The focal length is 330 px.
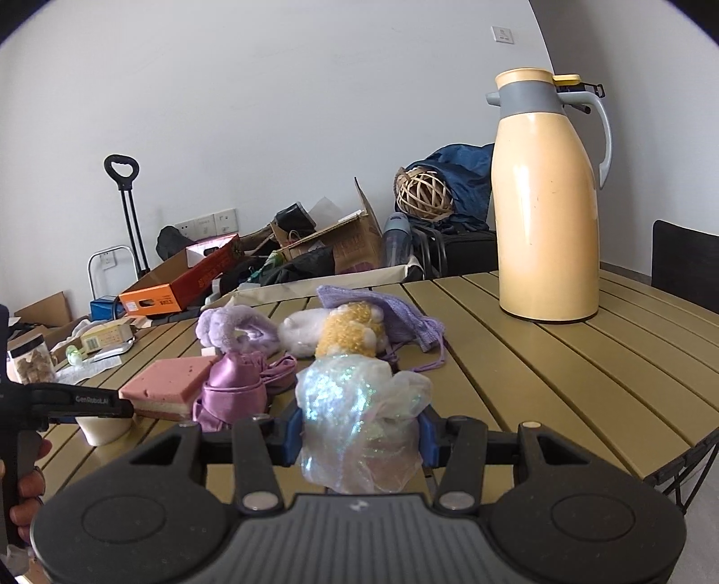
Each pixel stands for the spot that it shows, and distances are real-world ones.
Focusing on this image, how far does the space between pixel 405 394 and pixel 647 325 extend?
14.61 inches

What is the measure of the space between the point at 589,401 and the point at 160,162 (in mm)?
1427

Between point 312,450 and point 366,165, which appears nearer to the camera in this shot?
point 312,450

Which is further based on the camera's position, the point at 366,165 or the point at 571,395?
the point at 366,165

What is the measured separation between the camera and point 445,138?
1.050m

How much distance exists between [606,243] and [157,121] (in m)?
2.411

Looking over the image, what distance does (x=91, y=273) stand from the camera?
1107 mm

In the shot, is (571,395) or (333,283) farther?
(333,283)

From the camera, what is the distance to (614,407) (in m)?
0.189

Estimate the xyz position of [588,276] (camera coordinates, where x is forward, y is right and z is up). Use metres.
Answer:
(0.324, 0.266, 0.056)

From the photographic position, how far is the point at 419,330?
13.03 inches

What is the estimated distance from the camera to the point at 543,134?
28.8 centimetres

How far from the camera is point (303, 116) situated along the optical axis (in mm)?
1010

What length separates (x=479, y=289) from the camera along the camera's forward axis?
523 millimetres

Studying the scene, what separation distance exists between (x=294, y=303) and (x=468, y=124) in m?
0.972

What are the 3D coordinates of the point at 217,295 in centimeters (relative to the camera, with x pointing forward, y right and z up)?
(77.3, -35.7, 7.0)

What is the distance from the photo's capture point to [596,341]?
286 millimetres

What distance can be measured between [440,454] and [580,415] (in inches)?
6.77

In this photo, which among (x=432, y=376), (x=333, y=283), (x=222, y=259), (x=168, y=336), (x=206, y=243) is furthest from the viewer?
(x=206, y=243)

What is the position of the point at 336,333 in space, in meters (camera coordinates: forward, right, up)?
(0.295, -0.022, -0.008)

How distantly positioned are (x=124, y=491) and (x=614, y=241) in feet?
7.610

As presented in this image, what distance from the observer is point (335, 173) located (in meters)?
1.082

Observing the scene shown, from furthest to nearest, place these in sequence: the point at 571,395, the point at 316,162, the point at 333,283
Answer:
1. the point at 316,162
2. the point at 333,283
3. the point at 571,395
